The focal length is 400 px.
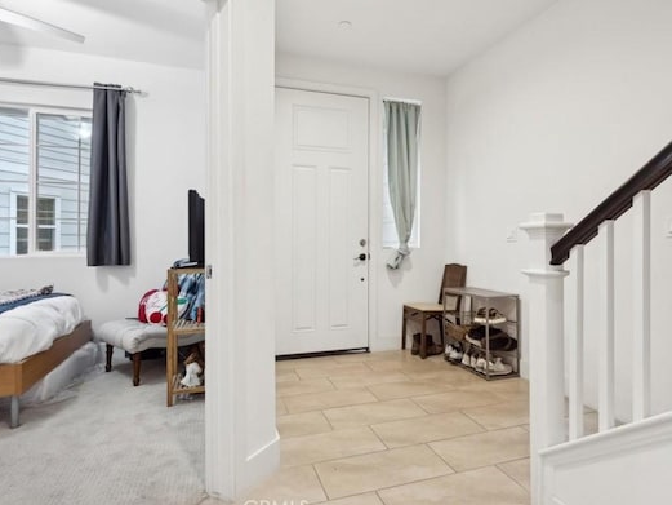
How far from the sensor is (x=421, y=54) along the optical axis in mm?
3530

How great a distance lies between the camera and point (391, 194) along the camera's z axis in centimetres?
391

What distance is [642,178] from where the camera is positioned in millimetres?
1102

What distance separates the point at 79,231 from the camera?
396cm

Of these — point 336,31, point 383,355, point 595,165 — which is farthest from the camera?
point 383,355

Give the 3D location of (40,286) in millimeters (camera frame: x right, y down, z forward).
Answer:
(-2598, 292, 3752)

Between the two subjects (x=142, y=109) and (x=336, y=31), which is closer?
(x=336, y=31)

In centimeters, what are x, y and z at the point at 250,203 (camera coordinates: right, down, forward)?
(-36, -21, 175)

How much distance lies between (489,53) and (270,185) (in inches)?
104

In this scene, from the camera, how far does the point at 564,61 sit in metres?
2.63

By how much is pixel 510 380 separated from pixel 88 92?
4435 mm

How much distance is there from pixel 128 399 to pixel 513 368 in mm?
2849

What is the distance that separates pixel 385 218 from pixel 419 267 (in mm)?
607

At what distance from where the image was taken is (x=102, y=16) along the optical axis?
10.1ft

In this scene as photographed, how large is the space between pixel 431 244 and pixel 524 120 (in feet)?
4.83

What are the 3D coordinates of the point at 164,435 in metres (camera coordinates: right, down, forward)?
(-0.92, 0.99, 2.27)

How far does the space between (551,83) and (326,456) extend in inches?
111

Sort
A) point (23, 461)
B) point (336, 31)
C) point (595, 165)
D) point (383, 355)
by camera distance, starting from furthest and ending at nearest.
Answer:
1. point (383, 355)
2. point (336, 31)
3. point (595, 165)
4. point (23, 461)

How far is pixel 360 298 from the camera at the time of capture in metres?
3.90

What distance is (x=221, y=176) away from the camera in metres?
1.66

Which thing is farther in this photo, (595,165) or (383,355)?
(383,355)

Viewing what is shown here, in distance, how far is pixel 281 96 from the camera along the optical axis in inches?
143

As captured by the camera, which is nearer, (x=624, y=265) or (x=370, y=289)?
(x=624, y=265)
